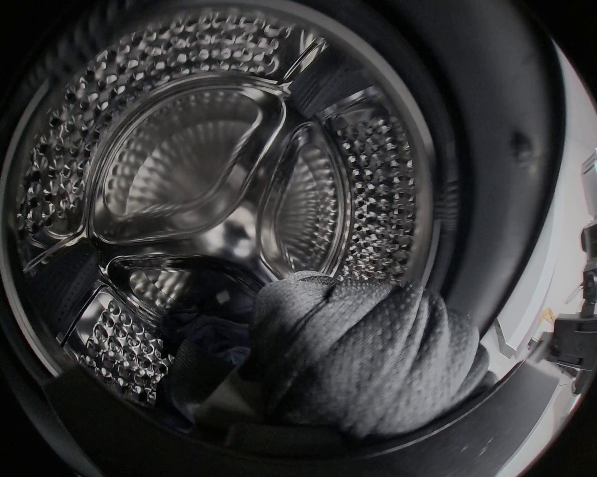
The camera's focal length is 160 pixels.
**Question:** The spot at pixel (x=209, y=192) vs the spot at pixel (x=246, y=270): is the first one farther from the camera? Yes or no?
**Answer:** no

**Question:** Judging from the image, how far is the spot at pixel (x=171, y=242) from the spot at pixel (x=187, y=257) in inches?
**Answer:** 1.4 inches

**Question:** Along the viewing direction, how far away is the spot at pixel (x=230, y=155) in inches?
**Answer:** 8.5 inches

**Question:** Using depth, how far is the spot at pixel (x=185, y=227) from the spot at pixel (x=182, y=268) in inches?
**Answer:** 2.9 inches

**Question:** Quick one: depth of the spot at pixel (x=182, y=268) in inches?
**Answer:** 9.1 inches

